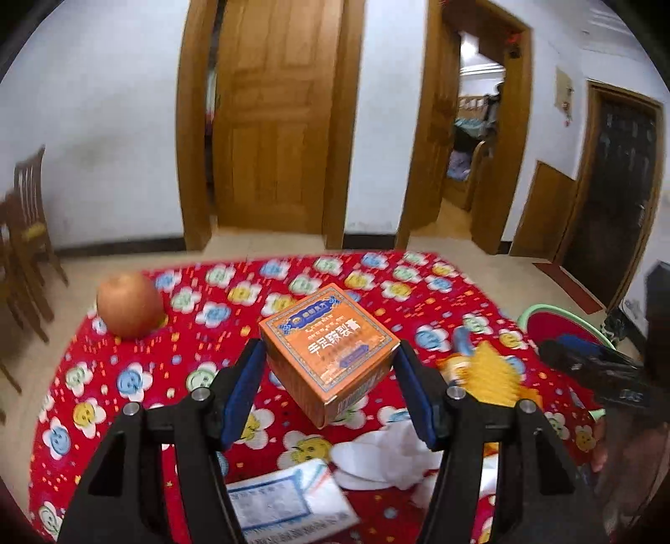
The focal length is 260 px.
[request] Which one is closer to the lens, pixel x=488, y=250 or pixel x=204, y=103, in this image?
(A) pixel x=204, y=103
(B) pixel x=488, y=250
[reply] A
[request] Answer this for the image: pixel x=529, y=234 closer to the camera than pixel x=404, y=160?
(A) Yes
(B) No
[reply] B
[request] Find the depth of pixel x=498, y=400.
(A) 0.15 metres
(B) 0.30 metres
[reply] A
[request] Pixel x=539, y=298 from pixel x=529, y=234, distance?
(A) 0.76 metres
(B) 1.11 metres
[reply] A
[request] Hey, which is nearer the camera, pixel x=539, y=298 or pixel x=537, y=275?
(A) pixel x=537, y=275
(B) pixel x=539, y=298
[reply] B
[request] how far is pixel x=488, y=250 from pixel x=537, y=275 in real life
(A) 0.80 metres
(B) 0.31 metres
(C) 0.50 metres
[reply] C
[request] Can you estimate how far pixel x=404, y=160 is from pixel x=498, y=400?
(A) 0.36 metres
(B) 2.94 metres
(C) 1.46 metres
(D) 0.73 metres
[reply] C
